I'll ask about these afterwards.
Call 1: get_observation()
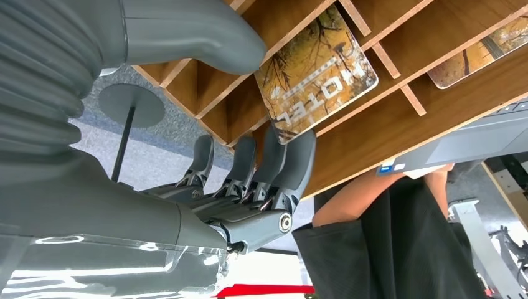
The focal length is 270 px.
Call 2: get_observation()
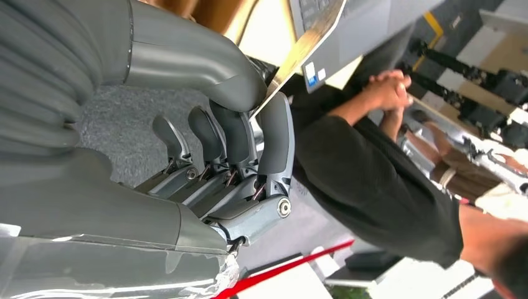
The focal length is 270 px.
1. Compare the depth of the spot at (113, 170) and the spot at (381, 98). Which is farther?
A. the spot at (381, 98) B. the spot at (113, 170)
B. the spot at (113, 170)
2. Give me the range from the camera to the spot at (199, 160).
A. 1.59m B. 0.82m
A. 1.59m
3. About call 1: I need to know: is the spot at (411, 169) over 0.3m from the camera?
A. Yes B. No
A. Yes
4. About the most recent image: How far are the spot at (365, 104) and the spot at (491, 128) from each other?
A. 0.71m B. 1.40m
B. 1.40m
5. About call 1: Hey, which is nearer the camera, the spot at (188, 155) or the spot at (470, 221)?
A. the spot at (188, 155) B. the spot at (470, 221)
A. the spot at (188, 155)
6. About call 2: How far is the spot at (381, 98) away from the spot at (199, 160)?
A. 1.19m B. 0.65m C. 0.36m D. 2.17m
A. 1.19m
